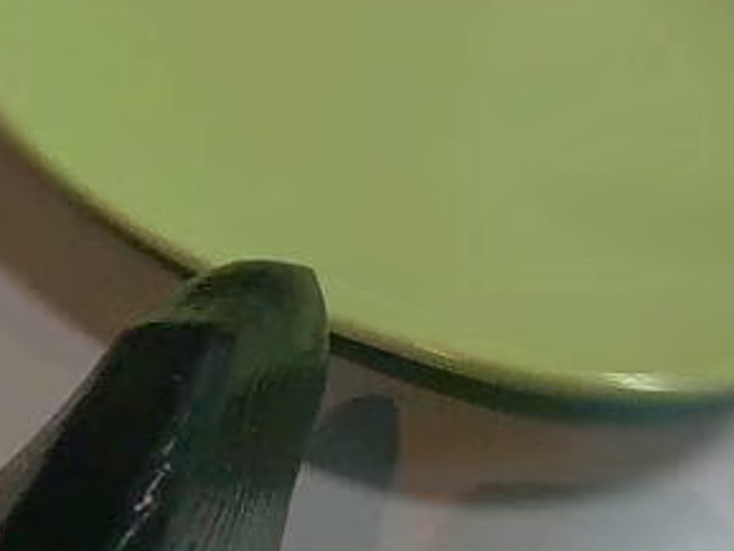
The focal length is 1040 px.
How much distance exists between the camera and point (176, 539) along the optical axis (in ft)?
0.22

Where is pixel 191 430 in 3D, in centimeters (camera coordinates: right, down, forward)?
(-1.1, 1.0, 7.1)

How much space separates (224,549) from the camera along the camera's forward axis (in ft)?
0.25

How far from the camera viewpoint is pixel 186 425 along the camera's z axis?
7.1 cm

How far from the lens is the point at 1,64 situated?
16.3cm

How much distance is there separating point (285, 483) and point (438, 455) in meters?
0.04

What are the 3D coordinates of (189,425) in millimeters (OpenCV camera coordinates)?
(-11, 10, 71)

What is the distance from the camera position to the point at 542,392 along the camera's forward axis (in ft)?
0.45

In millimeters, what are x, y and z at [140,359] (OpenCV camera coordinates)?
(-16, 6, 78)

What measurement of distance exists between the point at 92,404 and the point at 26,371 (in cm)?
6.2

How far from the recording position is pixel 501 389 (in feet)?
0.48

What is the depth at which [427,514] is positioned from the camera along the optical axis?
12.8 centimetres

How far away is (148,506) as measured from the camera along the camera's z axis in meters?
0.07

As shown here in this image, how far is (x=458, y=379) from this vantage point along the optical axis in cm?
14.5

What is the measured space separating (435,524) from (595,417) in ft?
0.10
